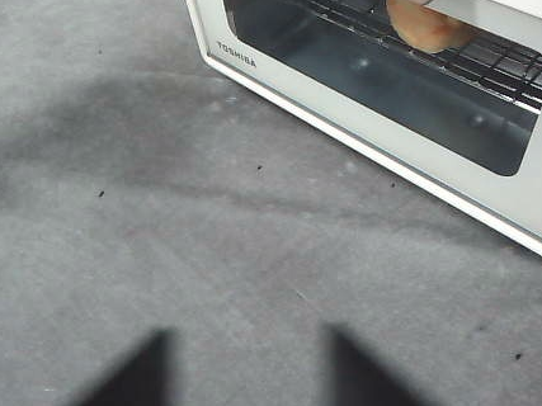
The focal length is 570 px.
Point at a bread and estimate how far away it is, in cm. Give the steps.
Location: (427, 29)
Endpoints: (388, 15), (464, 44)
Apparent span = √((464 - 388)² + (44 - 15)²) = 81 px
Physical span ≈ 4.6 cm
Distance = focal length × physical span / apparent span = 570 × 4.6 / 81 = 32.4 cm
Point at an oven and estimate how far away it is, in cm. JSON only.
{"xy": [474, 65], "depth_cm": 40.8}
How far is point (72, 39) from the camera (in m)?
0.564
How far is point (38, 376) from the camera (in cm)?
36.5
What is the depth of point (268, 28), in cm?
46.4
